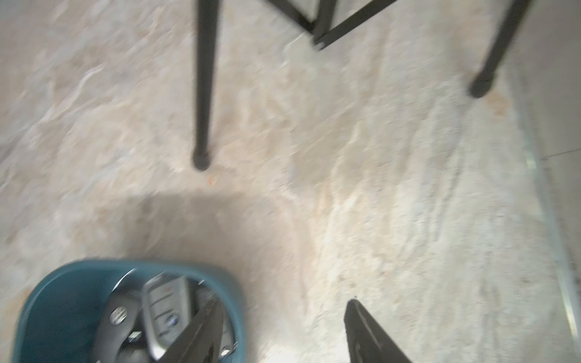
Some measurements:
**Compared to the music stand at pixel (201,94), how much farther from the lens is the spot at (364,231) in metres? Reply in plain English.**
Relative to the music stand at pixel (201,94), the spot at (364,231) is further back by 0.066 m.

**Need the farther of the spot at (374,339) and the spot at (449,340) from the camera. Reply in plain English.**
From the camera's viewpoint, the farther of the spot at (374,339) and the spot at (449,340) is the spot at (449,340).

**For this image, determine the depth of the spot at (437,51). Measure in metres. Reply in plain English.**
From where the picture was taken, the spot at (437,51) is about 0.234 m away.

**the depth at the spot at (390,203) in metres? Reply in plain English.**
From where the picture was taken, the spot at (390,203) is about 0.218 m away.

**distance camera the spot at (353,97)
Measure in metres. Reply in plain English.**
The spot at (353,97) appears at a camera distance of 0.231 m.

